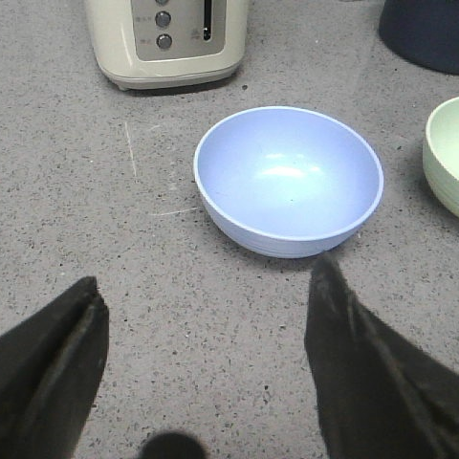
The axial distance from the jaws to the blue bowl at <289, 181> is 11 in.
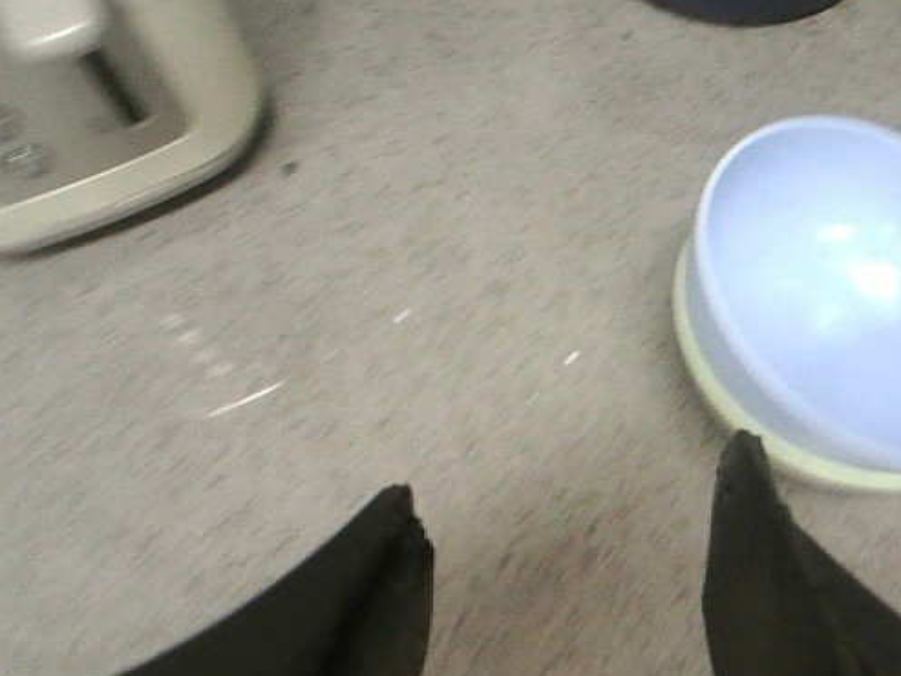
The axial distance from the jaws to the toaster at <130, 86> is 9 in.
